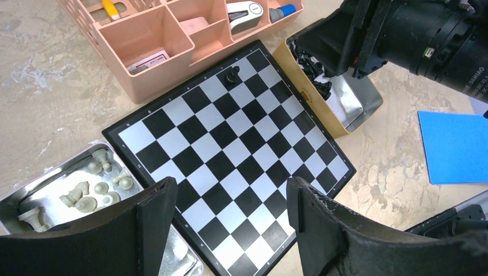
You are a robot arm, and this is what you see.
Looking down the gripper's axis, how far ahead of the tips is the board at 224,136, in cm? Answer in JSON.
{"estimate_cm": 16.3}
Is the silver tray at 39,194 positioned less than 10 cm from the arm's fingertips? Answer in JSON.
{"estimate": false}
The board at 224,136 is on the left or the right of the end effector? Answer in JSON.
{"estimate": "left"}
